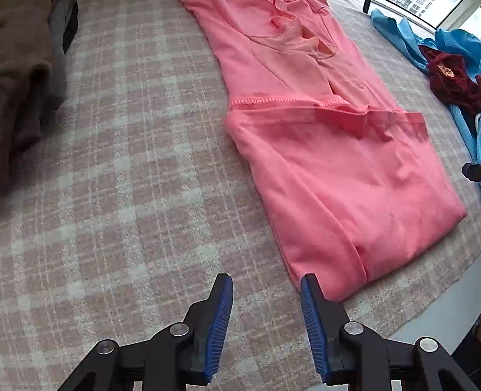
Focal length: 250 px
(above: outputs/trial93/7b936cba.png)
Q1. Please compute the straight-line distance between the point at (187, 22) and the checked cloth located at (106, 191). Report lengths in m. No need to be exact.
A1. 0.22 m

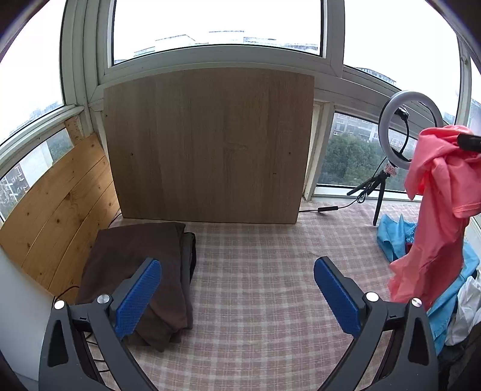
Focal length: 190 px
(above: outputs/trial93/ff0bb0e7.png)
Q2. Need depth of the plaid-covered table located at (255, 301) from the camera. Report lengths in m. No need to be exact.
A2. 0.34 m

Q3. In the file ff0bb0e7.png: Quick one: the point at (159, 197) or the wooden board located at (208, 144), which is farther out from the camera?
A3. the point at (159, 197)

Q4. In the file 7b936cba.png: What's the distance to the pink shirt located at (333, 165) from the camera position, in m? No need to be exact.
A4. 0.19 m

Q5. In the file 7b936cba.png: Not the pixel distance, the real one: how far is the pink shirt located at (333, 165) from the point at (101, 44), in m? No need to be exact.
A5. 0.25 m

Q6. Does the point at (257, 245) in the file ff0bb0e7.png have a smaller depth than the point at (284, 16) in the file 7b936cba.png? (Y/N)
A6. N

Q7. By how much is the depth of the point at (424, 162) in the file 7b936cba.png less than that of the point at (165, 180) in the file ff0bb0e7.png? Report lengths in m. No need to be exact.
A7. 0.24 m

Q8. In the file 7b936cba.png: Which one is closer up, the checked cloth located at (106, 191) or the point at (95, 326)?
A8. the point at (95, 326)

